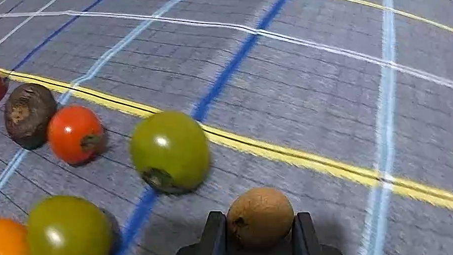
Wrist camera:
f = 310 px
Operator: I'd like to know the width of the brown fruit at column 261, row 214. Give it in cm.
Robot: My estimate is 2.5 cm.
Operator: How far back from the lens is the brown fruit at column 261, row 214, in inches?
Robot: Maybe 4.3 in.
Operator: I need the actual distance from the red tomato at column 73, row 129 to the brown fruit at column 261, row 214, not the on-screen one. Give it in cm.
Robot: That's roughly 10.3 cm.
